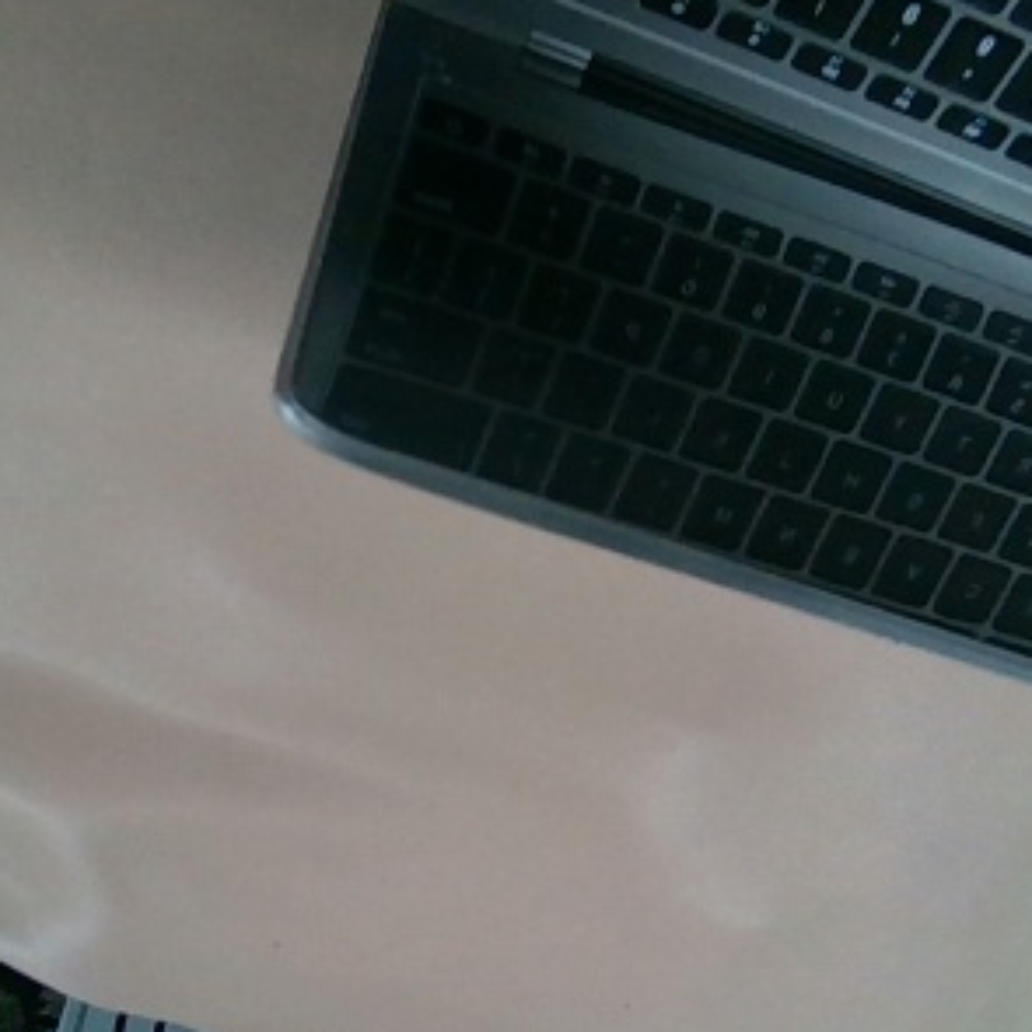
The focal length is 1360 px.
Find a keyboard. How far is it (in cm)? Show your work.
Pixel: (645, 358)
Opposite edges: (783, 575), (896, 266)
Apparent size = sqrt((896 - 783)**2 + (575 - 266)**2) = 329 px
Physical size ~ 8.2 cm
Distance from the camera = focal length * physical size / apparent size = 1360 * 8.2 / 329 = 33.9 cm
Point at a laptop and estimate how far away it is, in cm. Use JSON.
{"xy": [963, 211], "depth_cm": 33.1}
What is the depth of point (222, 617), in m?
0.47
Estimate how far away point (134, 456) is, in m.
0.41
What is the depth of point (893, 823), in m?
0.53
